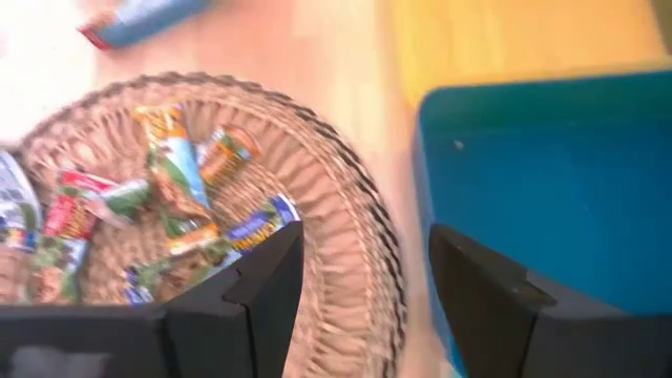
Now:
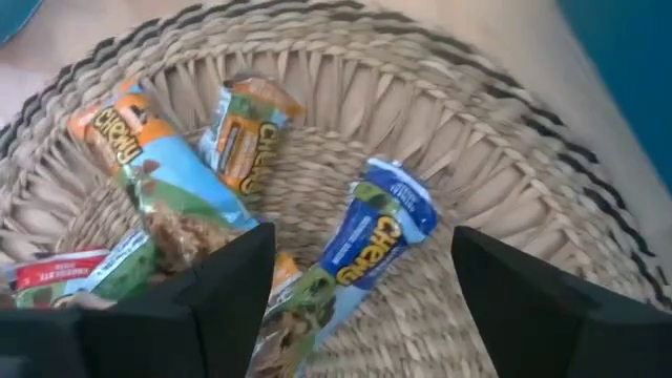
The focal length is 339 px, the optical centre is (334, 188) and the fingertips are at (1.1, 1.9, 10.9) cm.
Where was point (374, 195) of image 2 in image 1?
[270, 211]
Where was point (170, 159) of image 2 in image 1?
[178, 150]
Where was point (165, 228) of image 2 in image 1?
[159, 183]
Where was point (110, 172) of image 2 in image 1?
[142, 143]
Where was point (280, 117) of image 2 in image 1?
[245, 153]
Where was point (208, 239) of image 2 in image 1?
[178, 197]
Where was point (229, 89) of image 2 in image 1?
[224, 130]
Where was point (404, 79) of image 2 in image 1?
[320, 161]
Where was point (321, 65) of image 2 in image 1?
[281, 136]
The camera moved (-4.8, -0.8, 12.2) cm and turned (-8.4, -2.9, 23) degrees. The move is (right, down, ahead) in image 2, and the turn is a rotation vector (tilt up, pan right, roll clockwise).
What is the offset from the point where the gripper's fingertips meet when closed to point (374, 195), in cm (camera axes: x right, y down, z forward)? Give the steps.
Same point in image 1: (270, 211)
Lens distortion: small
Without the rotation = (270, 211) rotated by (8.4, 2.9, -23) degrees = (292, 182)
Parallax in x = 292 - 374 = -82 px
Pixels from centre = 292 - 334 = -42 px
Depth = (focal length · move right - pixels from centre · move ahead) / parallax = (339 · (-4.8) - (-42) · 12.2) / (-82) = (-1627.2 - (-512.4)) / (-82) = -1114.8 / (-82) = 13.6 cm
Right of the camera = (x - centre x) · depth / focal length = (374 - 334) · 13.6 / 339 = 1.6 cm
Down from the camera = (y - centre y) · depth / focal length = (195 - 188) · 13.6 / 339 = 0.3 cm
From the fingertips = (right, down, depth) - fingertips = (1.6, 0.3, 13.6) - (1.1, 1.9, 10.9) = (0.5, -1.6, 2.7) cm
Would closing now pinch that exact spot? no
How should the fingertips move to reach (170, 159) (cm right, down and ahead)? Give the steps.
Same point in image 1: (178, 150)
Lens distortion: small
Without the rotation = (178, 150) rotated by (8.4, 2.9, -23) degrees = (184, 162)
Parallax in x = 184 - 170 = 14 px
Pixels from centre = 184 - 334 = -150 px
Depth = (focal length · move right - pixels from centre · move ahead) / parallax = (339 · (-4.8) - (-150) · 12.2) / 14 = (-1627.2 - (-1830)) / 14 = 202.8 / 14 = 14.5 cm
Right of the camera = (x - centre x) · depth / focal length = (170 - 334) · 14.5 / 339 = -7.0 cm
Down from the camera = (y - centre y) · depth / focal length = (159 - 188) · 14.5 / 339 = -1.2 cm
From the fingertips = (right, down, depth) - fingertips = (-7.0, -1.2, 14.5) - (1.1, 1.9, 10.9) = (-8.1, -3.1, 3.6) cm
Would closing now pinch that exact spot? no
